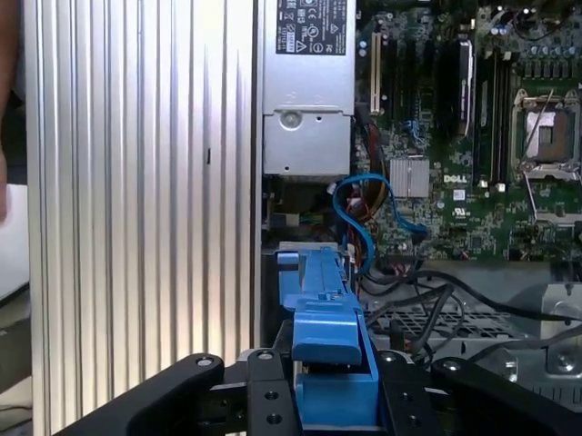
quick q: the spot at pixel (309, 399) farther from cam than the spot at pixel (300, 261)?
1) Yes
2) No
Answer: 2) No
How far from the camera would you say the spot at pixel (205, 386) is?
1) 3.7 centimetres
2) 6.2 centimetres
3) 17.0 centimetres
4) 10.3 centimetres
Answer: 4) 10.3 centimetres
Is the spot at pixel (462, 346) at a shallower depth than the spot at pixel (405, 52)?
1) Yes
2) No
Answer: 1) Yes
Estimate how far from the lens the spot at pixel (427, 117) is.
1) 19.1 centimetres
2) 82.5 centimetres
3) 39.7 centimetres
Answer: 3) 39.7 centimetres
depth from camera for the spot at pixel (170, 44)
1) 88.7 centimetres
2) 41.6 centimetres
Answer: 2) 41.6 centimetres
